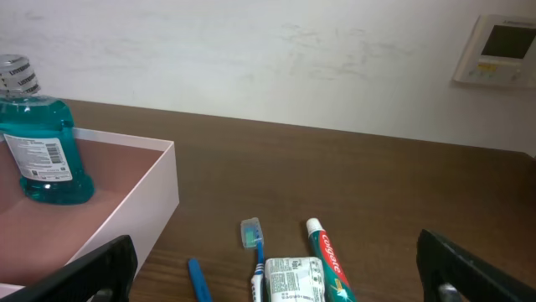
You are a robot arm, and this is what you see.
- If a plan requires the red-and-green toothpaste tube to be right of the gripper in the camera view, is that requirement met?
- Yes.
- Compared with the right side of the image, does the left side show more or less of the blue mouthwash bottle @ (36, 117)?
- More.
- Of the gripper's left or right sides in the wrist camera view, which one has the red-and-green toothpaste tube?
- Right.
